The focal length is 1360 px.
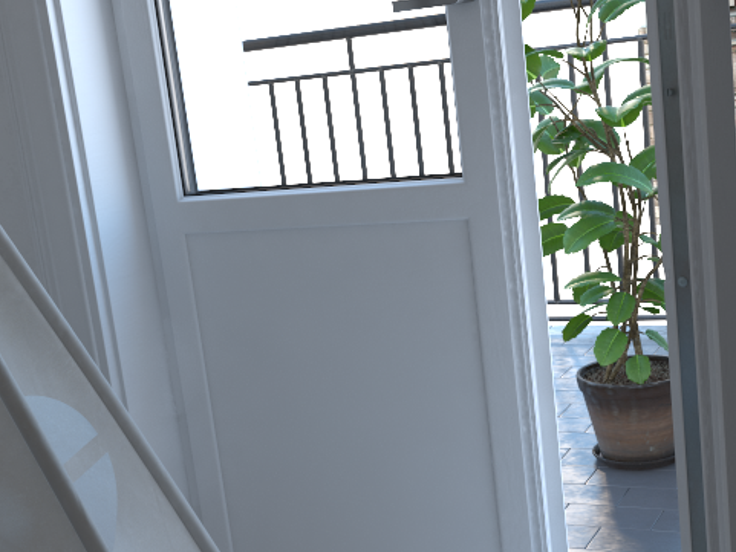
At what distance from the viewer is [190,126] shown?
221 centimetres

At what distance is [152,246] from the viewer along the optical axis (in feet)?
7.51

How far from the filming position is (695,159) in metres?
1.33

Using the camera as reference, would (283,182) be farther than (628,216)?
No

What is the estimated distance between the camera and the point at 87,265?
7.07 ft

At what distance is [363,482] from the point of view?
222 cm

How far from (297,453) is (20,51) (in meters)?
0.79

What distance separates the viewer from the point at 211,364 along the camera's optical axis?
7.52ft

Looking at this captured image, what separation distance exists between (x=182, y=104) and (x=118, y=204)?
193mm

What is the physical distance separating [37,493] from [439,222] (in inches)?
32.5

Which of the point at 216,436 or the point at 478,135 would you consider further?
the point at 216,436

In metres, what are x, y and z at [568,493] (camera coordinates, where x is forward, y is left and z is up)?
(2.92, -0.42, -0.46)

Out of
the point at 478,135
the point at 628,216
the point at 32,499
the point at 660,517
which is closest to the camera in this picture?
the point at 32,499

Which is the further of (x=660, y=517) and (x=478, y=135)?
(x=660, y=517)

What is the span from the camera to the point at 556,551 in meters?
2.15

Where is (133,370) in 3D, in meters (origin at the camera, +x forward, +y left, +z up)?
(2.23, 0.39, -0.16)

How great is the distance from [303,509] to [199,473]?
20cm

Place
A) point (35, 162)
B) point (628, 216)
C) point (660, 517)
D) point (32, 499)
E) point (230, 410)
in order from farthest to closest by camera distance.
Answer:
point (628, 216)
point (660, 517)
point (230, 410)
point (35, 162)
point (32, 499)

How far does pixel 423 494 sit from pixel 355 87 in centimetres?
65

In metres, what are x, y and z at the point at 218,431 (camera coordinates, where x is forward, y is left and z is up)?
(2.32, 0.26, -0.27)

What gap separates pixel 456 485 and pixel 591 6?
4.09 feet

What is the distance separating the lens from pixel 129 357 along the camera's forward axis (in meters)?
2.22

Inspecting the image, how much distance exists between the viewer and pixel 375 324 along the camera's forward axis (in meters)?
2.14
